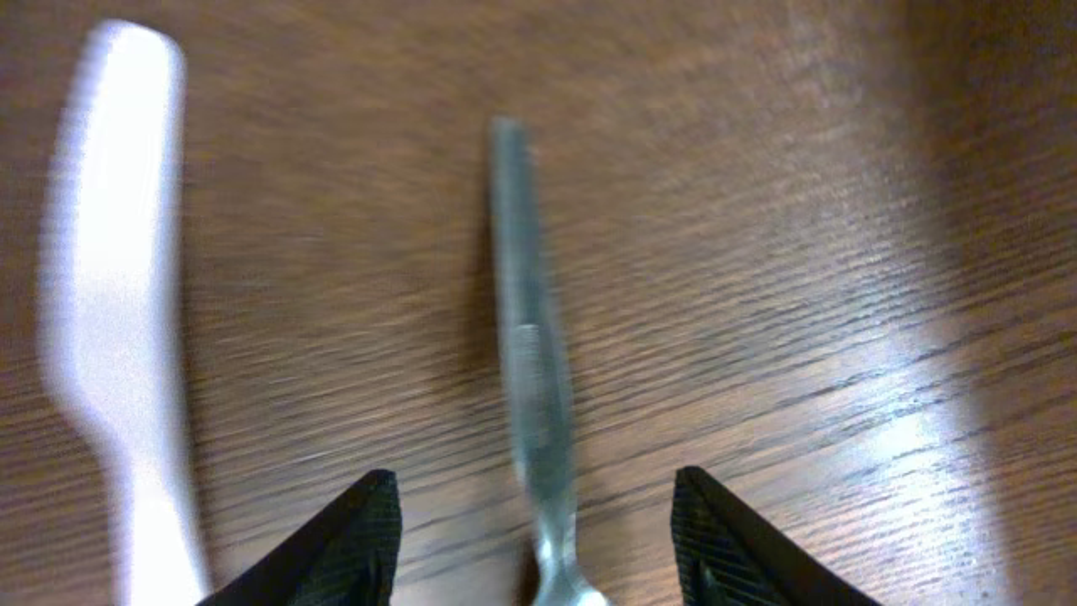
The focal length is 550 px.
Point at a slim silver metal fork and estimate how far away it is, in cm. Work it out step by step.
Location: (529, 335)
Edges: (501, 370), (566, 359)
Span in pixels = √((566 - 501)² + (370 - 359)²) = 66 px
Physical span ≈ 1.4 cm
Depth = focal length × physical span / span in pixels = 550 × 1.4 / 66 = 11.7 cm
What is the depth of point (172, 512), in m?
0.117
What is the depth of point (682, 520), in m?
0.090
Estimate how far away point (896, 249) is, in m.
0.113
